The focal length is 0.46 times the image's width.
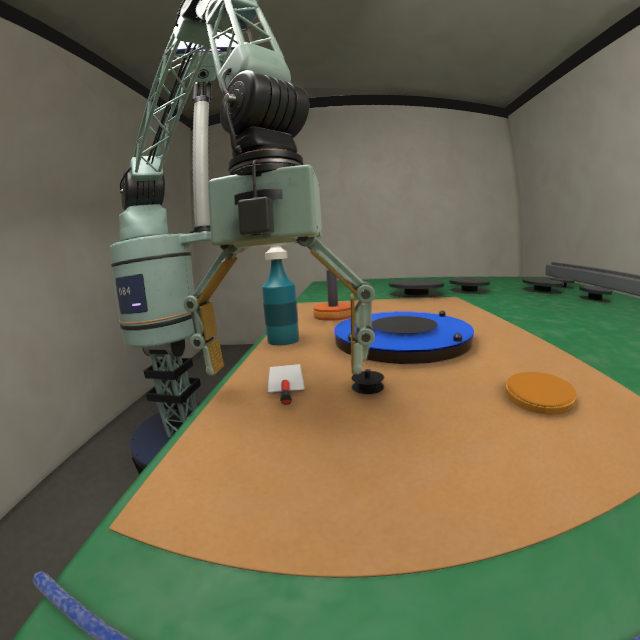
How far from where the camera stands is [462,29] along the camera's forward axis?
116.3cm

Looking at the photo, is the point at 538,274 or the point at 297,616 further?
the point at 538,274

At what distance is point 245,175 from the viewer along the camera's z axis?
28.1 centimetres

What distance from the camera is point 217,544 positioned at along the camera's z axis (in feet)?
0.503

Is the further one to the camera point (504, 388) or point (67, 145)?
point (67, 145)

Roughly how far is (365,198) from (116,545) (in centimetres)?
284.7

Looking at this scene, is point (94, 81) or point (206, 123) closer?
point (206, 123)

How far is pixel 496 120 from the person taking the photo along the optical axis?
2241 mm

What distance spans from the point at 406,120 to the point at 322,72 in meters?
0.953

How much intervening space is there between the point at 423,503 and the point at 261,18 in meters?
0.663

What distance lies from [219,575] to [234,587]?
0.014 meters

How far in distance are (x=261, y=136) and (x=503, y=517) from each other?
1.365 feet

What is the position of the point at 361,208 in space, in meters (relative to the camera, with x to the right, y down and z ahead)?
(0.390, -1.048, 2.621)

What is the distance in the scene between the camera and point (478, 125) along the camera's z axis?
7.500ft

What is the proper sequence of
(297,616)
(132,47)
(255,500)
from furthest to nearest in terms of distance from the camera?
(132,47)
(255,500)
(297,616)

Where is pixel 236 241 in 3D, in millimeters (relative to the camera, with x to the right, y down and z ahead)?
(-89, -84, 300)

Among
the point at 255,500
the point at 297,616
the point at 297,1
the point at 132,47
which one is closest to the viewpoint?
the point at 297,616

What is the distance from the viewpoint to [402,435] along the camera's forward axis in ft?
0.897

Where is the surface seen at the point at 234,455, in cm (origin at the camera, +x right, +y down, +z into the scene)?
(-8.3, 13.1, 25.6)

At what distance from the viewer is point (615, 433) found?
7.29 inches

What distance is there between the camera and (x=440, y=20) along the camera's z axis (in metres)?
1.120

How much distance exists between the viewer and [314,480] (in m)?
0.222

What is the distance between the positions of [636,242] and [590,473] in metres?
2.041
